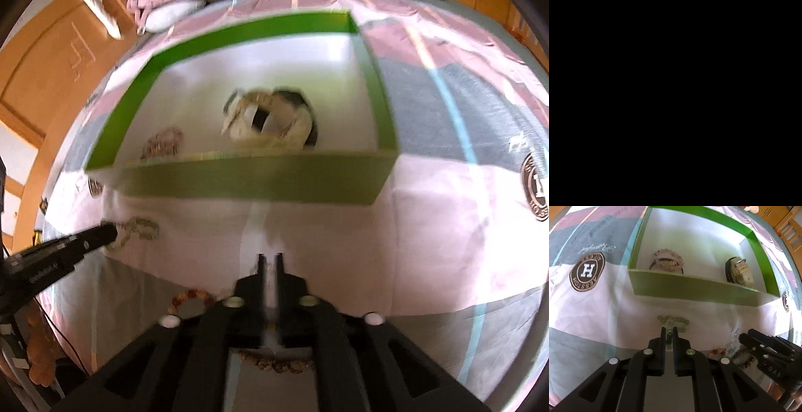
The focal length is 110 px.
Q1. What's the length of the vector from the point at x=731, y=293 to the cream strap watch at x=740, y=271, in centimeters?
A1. 5.1 centimetres

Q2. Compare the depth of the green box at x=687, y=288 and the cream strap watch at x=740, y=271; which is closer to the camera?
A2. The green box

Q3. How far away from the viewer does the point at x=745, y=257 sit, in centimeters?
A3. 24.5 centimetres

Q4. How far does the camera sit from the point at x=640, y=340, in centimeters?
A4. 14.4 centimetres

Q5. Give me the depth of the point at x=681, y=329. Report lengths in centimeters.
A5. 16.0 centimetres

